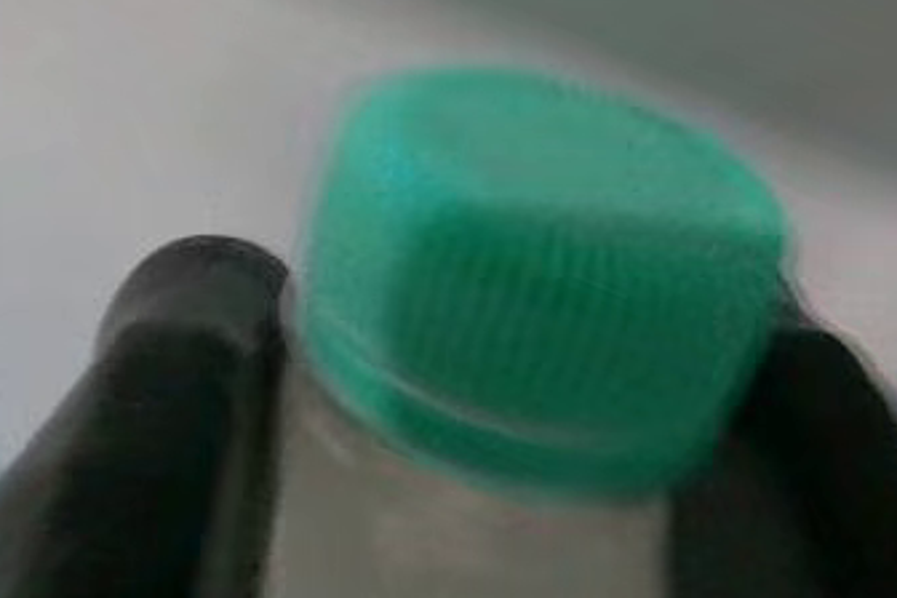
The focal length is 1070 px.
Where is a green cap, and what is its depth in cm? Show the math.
Location: (545, 265)
Edges: (310, 207), (758, 356)
Span in pixels = √((758 − 310)² + (356 − 207)²) = 472 px
True span ≈ 3.1 cm
Depth = focal length × true span ÷ span in pixels = 1070 × 3.1 ÷ 472 = 7.0 cm
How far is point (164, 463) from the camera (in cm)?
6.2
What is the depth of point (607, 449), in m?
0.068
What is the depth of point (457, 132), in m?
0.071
